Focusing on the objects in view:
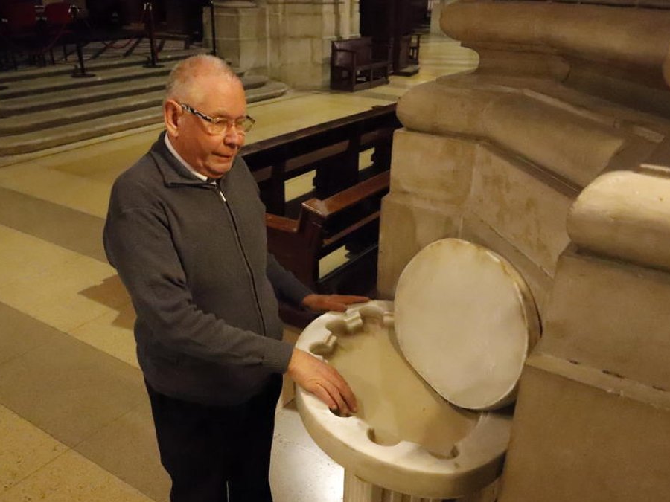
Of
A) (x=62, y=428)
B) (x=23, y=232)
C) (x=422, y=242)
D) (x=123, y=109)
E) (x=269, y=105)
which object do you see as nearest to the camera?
(x=422, y=242)

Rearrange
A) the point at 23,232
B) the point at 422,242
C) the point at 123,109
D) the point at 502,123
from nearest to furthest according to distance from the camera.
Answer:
the point at 502,123
the point at 422,242
the point at 23,232
the point at 123,109

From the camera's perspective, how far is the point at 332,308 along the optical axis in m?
1.82

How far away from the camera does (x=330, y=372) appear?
149 centimetres

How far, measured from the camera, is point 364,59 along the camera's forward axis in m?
11.0

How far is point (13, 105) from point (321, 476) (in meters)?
6.85

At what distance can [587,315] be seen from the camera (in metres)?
1.10

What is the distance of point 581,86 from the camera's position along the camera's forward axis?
1.80 metres

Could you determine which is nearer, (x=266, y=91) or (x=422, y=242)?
(x=422, y=242)

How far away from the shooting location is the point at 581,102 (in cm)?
165

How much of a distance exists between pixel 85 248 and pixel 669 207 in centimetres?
419

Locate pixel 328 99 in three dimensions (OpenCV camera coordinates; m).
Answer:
(-0.11, -2.58, 10.23)

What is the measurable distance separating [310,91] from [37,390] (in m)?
8.89

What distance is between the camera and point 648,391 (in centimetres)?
108

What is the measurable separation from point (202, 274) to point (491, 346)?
72 centimetres

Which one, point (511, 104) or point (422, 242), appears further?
point (422, 242)

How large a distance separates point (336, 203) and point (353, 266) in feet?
1.89

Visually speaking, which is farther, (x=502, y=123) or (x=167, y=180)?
(x=502, y=123)

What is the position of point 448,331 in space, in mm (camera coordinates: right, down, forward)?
(293, 208, 1558)

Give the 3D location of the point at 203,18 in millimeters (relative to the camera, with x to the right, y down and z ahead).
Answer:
(-2435, -4316, 11169)

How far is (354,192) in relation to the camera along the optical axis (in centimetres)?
328

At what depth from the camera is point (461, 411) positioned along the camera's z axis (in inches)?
60.5

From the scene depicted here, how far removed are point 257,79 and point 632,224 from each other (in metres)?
9.87
